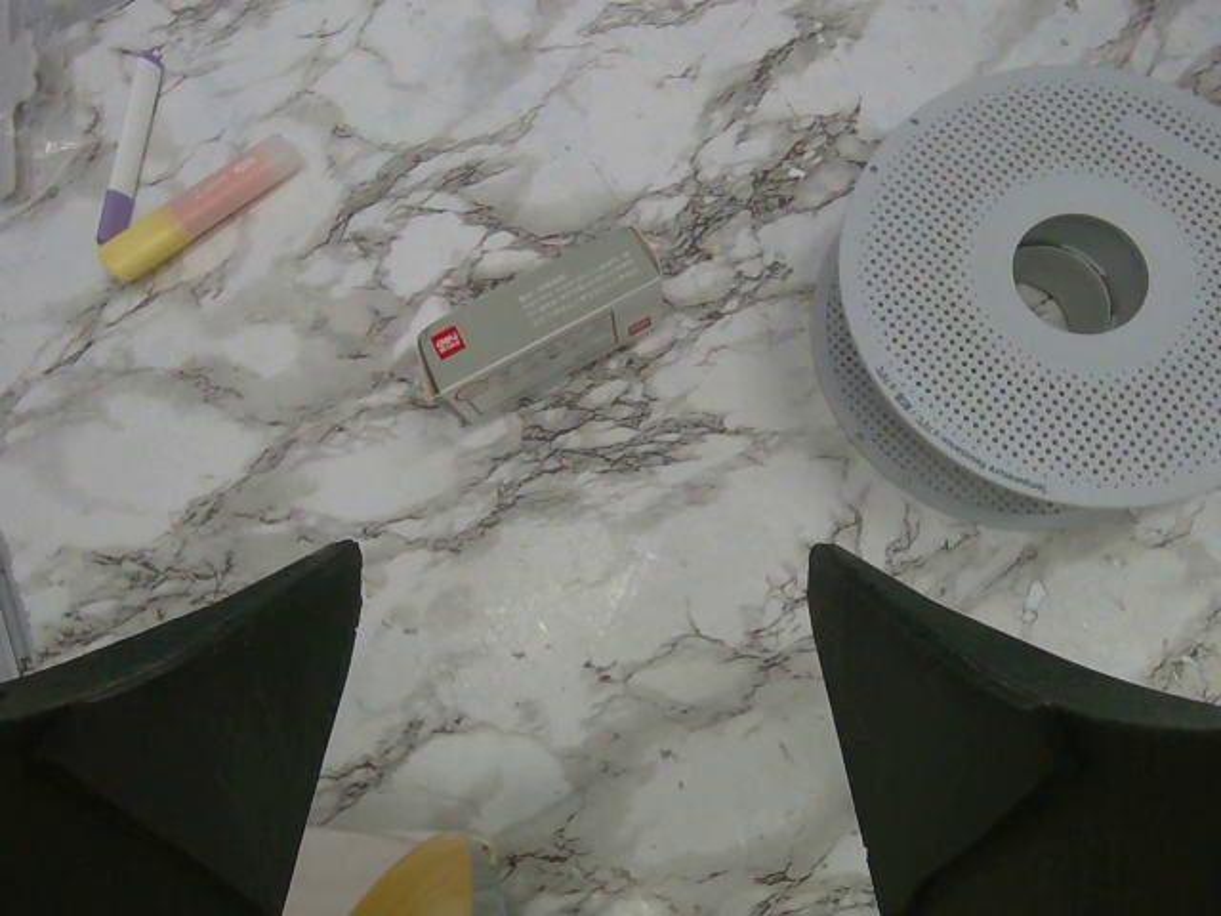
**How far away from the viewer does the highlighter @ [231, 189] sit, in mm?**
409 millimeters from the camera.

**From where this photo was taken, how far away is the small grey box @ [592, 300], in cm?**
Depth: 33.3 centimeters.

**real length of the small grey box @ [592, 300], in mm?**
Maybe 115 millimeters.

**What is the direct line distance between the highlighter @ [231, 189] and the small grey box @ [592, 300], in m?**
Best guess: 0.229 meters.

